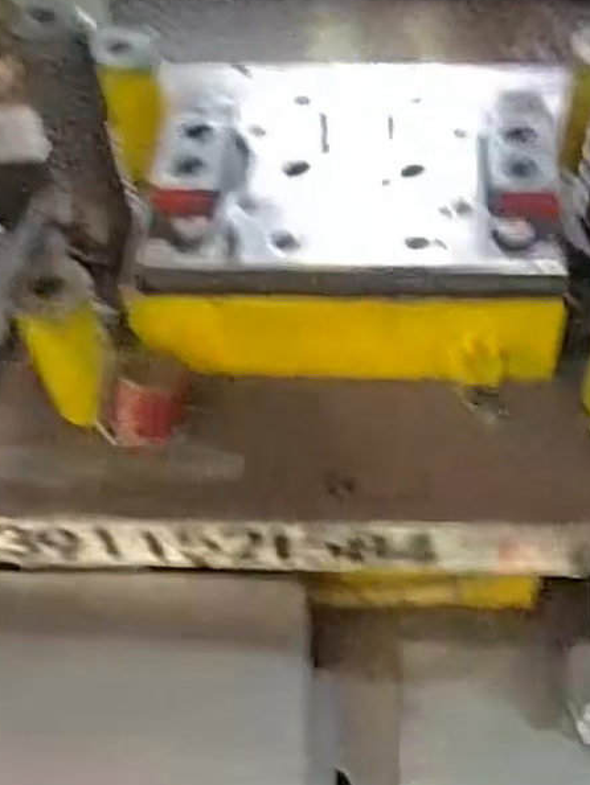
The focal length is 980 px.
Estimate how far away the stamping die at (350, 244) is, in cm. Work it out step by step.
Opposite edges: (132, 261), (564, 258)
Real size ≈ 25.1 cm
Size in pixels = √((564 − 132)² + (261 − 258)²) = 432 px
Depth = focal length × real size ÷ size in pixels = 980 × 25.1 ÷ 432 = 56.9 cm
